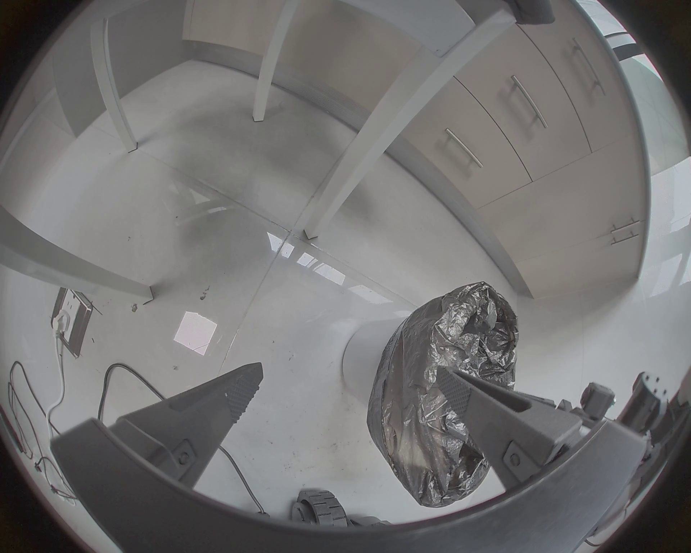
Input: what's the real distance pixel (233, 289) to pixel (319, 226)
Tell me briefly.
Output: ~0.190 m
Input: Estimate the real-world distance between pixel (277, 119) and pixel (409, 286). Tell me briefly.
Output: Looks like 0.594 m.
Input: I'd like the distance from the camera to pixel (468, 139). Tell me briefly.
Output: 0.381 m from the camera.
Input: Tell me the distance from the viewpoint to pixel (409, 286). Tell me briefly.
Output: It's 0.483 m away.
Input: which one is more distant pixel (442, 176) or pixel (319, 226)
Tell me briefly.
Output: Probably pixel (442, 176).
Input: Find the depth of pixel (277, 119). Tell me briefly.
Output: Looks like 0.407 m.
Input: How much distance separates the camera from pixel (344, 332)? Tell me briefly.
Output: 0.373 m or so.
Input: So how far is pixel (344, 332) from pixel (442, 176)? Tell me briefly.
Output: Just about 0.601 m.
